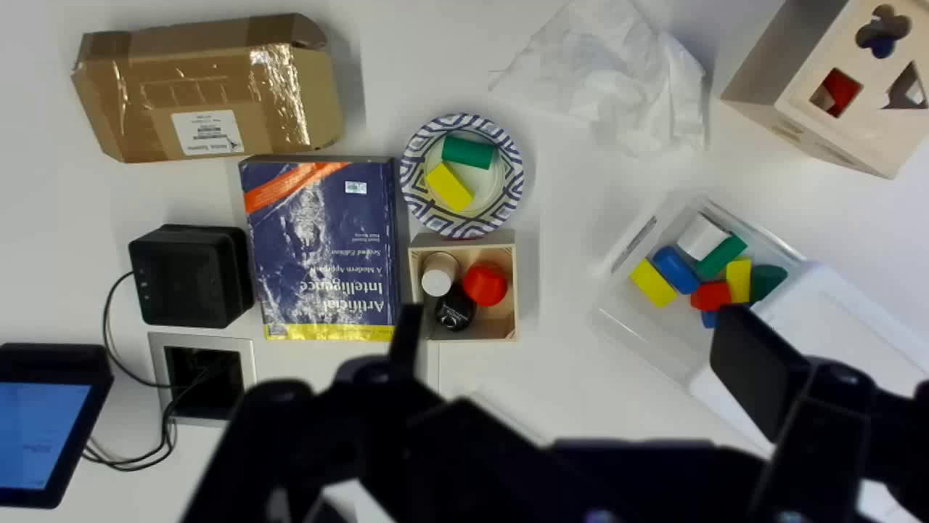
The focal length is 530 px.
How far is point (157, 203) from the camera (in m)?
0.73
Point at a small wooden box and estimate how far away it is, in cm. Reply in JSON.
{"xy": [509, 290], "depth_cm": 71.7}
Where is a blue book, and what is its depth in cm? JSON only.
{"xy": [319, 248], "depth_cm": 68.3}
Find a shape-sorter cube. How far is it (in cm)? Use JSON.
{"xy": [856, 109], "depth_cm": 50.2}
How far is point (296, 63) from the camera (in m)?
0.59
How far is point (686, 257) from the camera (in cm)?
67.5
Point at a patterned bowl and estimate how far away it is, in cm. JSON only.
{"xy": [515, 178], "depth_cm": 64.7}
